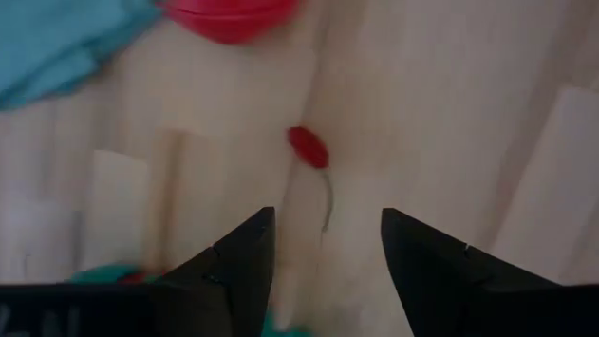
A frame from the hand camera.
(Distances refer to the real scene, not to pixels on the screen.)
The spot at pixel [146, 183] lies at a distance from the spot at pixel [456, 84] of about 0.208 m.
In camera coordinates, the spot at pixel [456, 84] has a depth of 0.178 m.
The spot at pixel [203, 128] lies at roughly 0.199 m from the camera.
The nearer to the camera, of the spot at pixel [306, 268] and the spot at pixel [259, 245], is the spot at pixel [259, 245].
